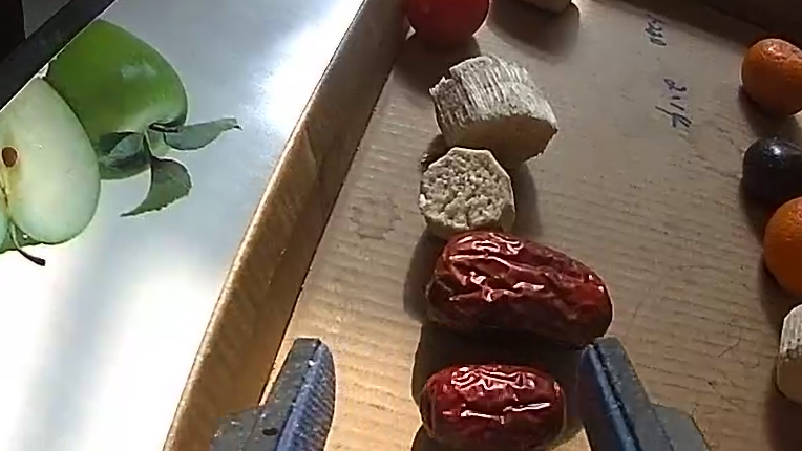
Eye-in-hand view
A cursor meant for the dark plum at pixel (779, 171) was placed on the small red date at pixel (493, 407) by mistake. Which direction, as seen in this photo, corrects it: left or right? -> right
If the picture were reflected across its vertical centre line, is the dark plum at pixel (779, 171) then to the right or left of the red tomato at pixel (448, 0)? -> left
Is the cardboard tray at pixel (252, 255) neither left of the centre nor in the exact middle of the photo? -> no
